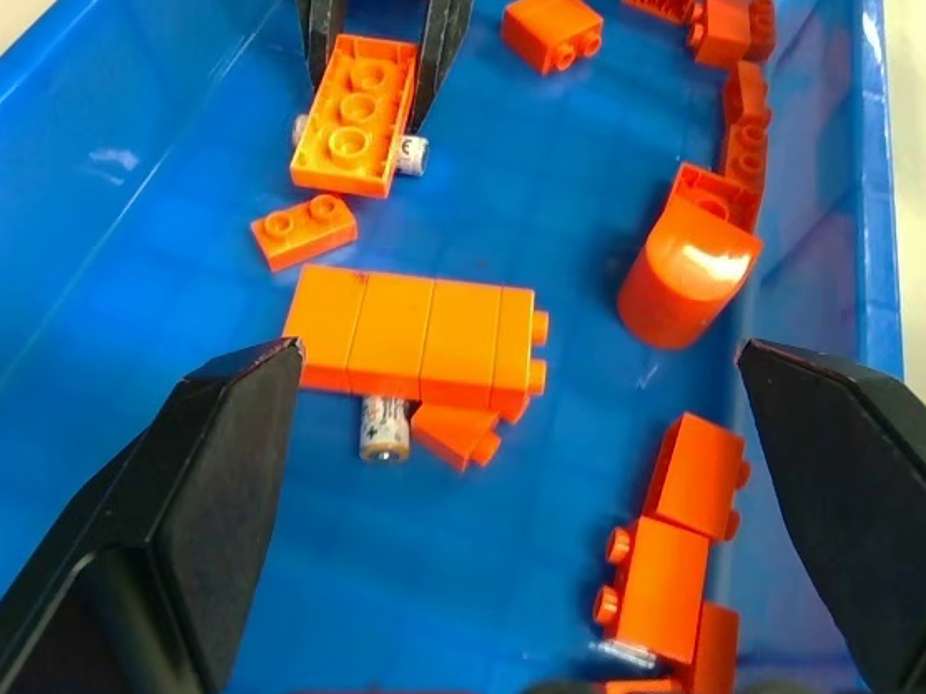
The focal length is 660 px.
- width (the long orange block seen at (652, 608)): 2.0 centimeters
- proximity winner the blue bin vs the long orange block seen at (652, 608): The long orange block
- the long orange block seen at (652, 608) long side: 2.9 centimeters
